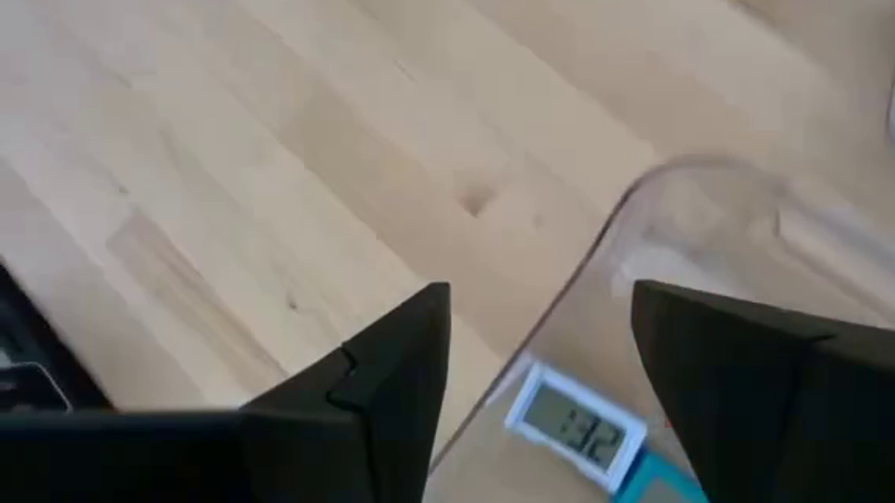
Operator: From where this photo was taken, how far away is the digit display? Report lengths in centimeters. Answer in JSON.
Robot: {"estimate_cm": 25.1}
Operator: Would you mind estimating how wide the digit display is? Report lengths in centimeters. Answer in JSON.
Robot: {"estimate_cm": 3.5}
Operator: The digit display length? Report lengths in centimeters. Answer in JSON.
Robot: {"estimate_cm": 6.3}
